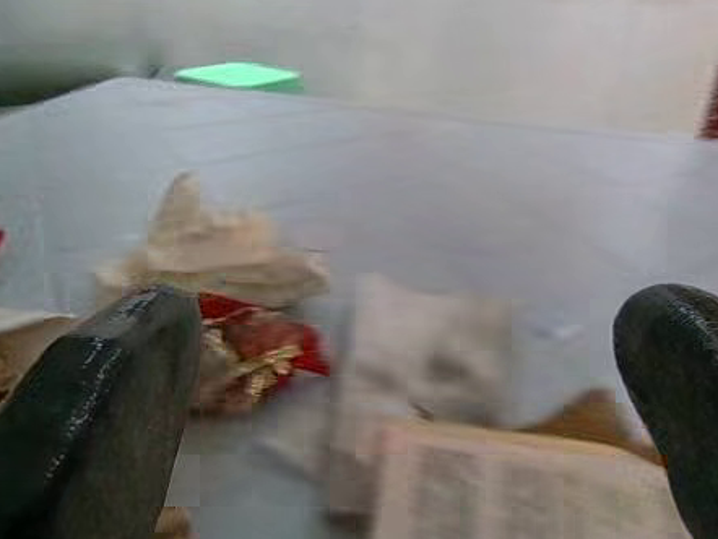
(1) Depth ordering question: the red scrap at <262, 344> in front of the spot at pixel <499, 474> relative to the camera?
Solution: No.
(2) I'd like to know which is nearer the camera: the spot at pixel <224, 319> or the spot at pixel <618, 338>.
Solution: The spot at pixel <618, 338>.
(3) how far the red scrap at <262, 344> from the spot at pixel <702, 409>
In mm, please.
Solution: 199 millimetres.
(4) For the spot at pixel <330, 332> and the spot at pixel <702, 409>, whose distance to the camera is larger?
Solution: The spot at pixel <330, 332>.
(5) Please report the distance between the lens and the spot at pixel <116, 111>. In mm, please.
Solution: 749 millimetres.
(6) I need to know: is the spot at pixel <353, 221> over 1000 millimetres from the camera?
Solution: No.
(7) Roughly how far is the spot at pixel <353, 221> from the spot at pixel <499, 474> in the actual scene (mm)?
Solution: 301 millimetres.
